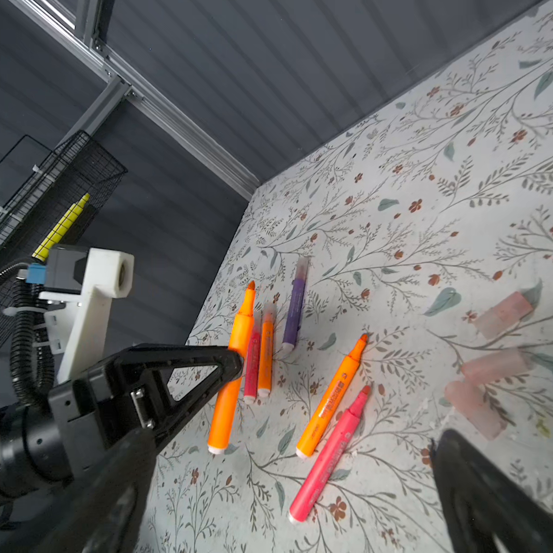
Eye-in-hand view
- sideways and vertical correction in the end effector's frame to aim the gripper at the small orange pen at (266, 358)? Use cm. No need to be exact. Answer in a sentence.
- Move the gripper 4 cm to the left and 18 cm down.
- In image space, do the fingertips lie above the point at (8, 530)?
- Yes.
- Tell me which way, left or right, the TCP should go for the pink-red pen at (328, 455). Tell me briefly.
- Should be right.
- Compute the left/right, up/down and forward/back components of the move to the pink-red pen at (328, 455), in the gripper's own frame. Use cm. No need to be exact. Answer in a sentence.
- In the end effector's own frame, reaching the pink-red pen at (328, 455) takes a move of 3 cm to the right, 16 cm down and 11 cm forward.
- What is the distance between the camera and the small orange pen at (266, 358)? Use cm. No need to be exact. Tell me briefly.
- About 40 cm from the camera.
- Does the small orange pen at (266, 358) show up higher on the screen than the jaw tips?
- Yes.
